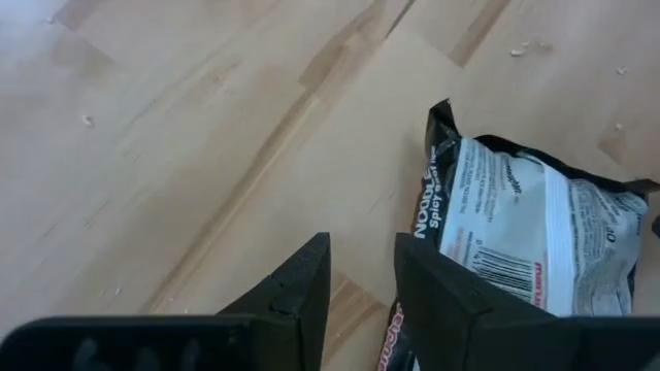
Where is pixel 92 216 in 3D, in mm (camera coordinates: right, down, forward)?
(-110, 13, 152)

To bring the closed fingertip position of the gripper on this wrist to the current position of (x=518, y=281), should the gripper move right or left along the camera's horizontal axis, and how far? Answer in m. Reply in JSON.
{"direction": "right", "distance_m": 0.062}

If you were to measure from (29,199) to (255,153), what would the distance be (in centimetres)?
10.2

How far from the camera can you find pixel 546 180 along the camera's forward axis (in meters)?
0.140

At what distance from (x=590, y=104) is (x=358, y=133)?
0.143m

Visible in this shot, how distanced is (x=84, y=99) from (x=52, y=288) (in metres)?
0.087

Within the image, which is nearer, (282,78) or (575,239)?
(575,239)

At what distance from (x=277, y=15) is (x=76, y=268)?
156mm

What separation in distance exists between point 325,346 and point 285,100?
4.86 inches

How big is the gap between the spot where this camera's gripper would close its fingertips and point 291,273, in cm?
3.9

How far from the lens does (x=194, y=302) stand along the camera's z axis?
0.154 metres

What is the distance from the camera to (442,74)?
0.609 ft

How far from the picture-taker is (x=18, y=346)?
0.119 ft

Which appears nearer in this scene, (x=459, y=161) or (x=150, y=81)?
(x=459, y=161)

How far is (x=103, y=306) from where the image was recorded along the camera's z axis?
0.486ft

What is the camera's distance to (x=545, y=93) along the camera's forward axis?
0.193m

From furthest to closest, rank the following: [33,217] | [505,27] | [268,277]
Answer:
1. [505,27]
2. [33,217]
3. [268,277]

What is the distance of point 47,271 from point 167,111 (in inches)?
3.49

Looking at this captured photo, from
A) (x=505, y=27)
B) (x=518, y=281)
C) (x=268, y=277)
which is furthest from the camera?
(x=505, y=27)

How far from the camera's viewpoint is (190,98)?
6.49 inches

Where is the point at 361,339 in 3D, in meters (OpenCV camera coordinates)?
(0.014, 0.074, 0.163)

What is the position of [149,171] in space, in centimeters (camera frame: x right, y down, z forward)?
(-8.7, -0.8, 15.8)

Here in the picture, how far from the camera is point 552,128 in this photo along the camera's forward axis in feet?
0.627

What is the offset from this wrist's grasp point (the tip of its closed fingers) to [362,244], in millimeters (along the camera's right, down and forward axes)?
(5, 9, 59)

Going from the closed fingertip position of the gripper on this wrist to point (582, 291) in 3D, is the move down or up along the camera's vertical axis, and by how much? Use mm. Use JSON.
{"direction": "down", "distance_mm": 22}

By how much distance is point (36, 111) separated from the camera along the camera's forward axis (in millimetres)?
154
